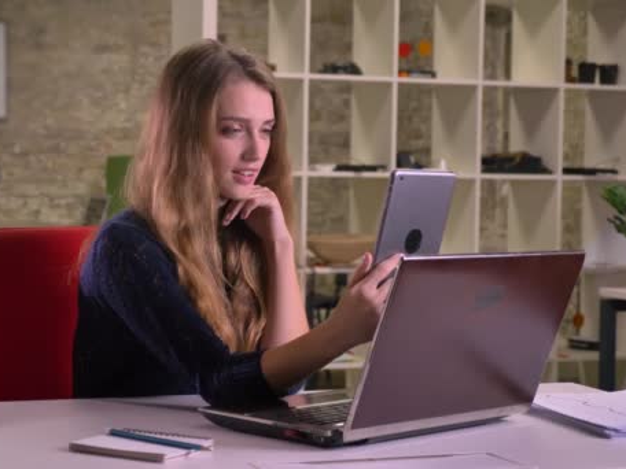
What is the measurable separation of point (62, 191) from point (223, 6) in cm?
183

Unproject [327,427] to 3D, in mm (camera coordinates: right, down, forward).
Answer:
(19, 258, 1562)

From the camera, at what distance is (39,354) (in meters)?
2.23

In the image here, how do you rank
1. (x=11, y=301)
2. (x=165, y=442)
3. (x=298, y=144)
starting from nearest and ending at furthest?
(x=165, y=442) → (x=11, y=301) → (x=298, y=144)

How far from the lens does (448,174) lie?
193cm

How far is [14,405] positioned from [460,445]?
73 centimetres

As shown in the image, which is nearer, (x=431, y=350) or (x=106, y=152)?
(x=431, y=350)

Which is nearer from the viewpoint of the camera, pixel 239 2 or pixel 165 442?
pixel 165 442

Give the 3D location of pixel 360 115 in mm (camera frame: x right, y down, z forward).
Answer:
(218, -548, 5389)

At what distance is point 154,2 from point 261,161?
6.71m

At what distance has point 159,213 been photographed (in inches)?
80.9

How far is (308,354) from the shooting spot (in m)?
1.72

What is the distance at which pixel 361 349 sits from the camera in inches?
214

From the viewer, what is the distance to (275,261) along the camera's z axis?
7.51ft

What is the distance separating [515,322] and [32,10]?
7.21 meters

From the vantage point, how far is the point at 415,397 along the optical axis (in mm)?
1572

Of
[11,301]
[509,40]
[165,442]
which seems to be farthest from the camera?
[509,40]

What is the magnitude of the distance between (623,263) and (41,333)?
3986 mm

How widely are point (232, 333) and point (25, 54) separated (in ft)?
21.7

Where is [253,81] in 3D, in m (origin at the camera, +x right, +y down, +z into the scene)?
(-0.11, -0.29, 2.18)

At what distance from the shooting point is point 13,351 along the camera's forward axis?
7.23ft

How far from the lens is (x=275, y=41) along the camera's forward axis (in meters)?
5.12
